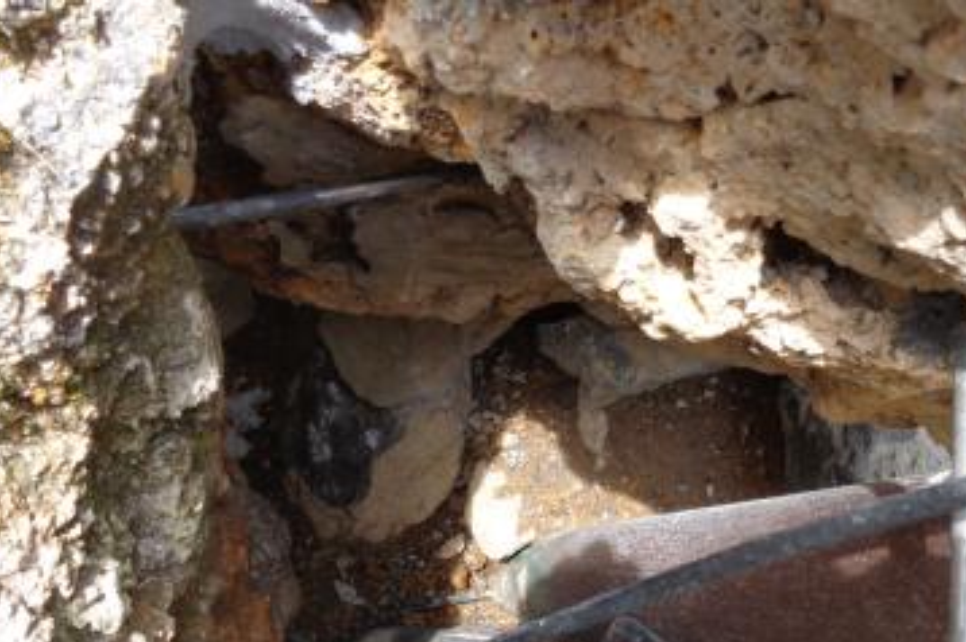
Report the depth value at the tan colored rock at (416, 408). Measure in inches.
48.4

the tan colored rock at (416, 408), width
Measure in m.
0.101

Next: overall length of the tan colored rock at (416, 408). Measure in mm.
163

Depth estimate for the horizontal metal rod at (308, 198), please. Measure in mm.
926

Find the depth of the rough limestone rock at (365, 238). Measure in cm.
102.4

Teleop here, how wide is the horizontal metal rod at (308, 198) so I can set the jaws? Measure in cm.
1.1

